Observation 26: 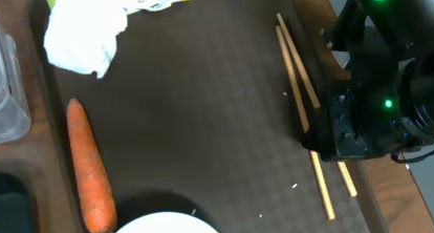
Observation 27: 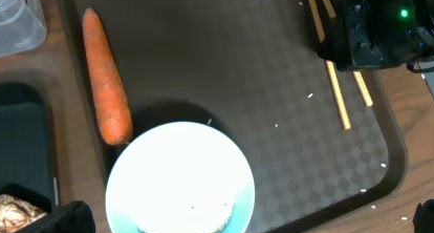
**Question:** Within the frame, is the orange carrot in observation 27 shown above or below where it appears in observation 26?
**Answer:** above

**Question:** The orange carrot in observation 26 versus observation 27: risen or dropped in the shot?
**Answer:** dropped

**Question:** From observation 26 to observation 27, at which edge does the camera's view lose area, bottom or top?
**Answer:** top

